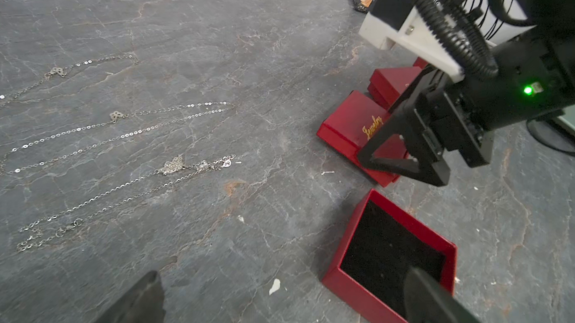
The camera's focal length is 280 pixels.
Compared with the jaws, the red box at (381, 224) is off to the right.
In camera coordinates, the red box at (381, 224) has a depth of 235 mm.
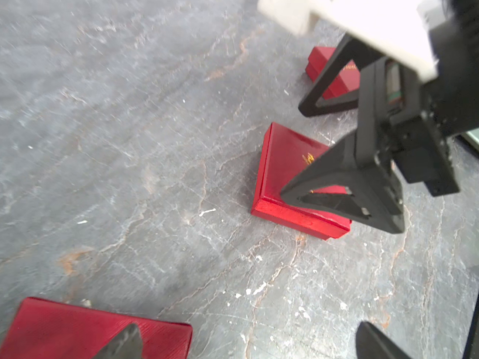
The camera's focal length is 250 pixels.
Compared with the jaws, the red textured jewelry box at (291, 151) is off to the right.
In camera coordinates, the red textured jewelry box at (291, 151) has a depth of 231 mm.
